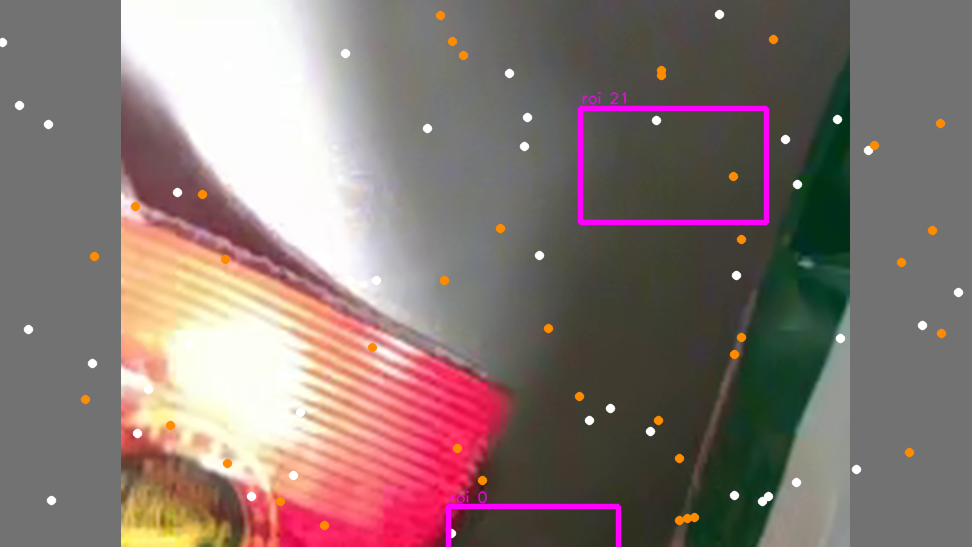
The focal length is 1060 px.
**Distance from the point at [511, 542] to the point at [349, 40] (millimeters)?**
73

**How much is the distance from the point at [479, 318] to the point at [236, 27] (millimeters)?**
49

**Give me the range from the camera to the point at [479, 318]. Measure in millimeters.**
150

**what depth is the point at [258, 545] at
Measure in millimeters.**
141

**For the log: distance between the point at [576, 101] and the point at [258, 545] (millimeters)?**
71

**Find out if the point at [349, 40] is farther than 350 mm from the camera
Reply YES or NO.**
NO

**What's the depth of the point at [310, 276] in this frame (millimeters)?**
146

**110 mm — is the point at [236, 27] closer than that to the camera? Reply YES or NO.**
NO

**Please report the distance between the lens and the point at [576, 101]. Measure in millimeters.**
146

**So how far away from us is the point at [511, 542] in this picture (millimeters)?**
155

